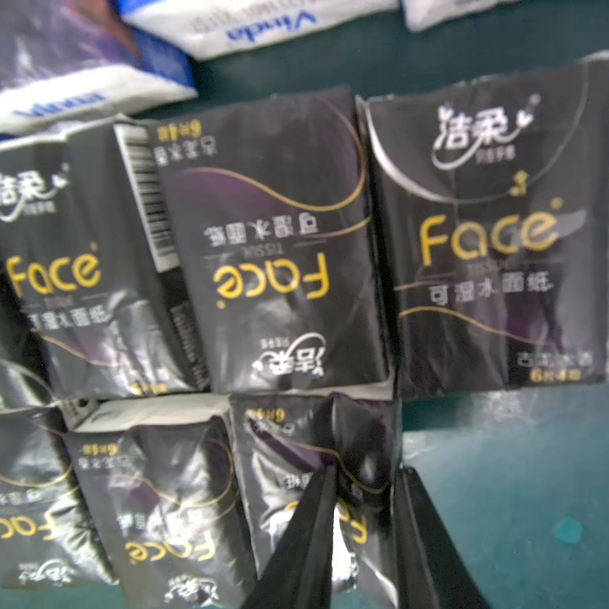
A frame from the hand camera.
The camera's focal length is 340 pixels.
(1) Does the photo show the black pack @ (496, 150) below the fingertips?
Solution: No.
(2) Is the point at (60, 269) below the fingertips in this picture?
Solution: No.
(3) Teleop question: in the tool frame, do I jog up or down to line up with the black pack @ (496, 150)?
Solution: Up.
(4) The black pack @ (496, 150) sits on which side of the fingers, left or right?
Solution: Right.
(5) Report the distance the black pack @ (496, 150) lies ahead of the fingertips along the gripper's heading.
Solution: 0.3 in.
